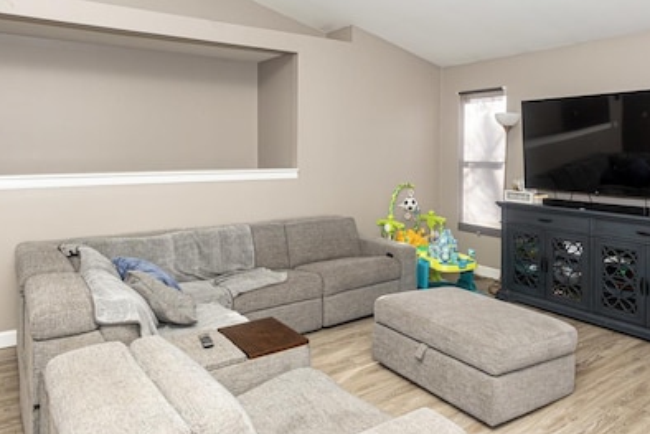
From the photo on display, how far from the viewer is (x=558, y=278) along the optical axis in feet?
14.0

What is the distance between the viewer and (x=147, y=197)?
4368 mm

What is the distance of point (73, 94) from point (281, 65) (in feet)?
6.09

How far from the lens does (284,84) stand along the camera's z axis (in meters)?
5.16

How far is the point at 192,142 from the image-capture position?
219 inches

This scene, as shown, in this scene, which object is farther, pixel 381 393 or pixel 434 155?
pixel 434 155

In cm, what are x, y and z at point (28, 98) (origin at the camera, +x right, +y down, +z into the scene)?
(-249, -102, 477)

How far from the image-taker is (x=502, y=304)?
315 centimetres

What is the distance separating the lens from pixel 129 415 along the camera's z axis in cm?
134

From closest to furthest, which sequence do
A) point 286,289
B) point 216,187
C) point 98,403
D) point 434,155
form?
point 98,403
point 286,289
point 216,187
point 434,155

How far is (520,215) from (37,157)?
421 cm

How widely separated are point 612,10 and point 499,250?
99.2 inches

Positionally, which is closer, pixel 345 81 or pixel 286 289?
pixel 286 289

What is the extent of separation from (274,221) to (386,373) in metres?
1.83

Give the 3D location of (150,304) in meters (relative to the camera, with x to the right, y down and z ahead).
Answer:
(-0.88, 0.45, 2.88)

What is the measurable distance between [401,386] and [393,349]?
0.23 metres

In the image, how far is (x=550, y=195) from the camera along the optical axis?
15.6 ft

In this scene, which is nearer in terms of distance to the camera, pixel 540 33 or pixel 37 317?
pixel 37 317

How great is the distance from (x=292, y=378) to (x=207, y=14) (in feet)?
12.3

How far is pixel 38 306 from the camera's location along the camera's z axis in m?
2.43

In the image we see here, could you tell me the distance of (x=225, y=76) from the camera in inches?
222

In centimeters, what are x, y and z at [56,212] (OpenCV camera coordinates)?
(-190, -4, 406)

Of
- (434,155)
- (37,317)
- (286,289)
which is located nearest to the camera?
(37,317)
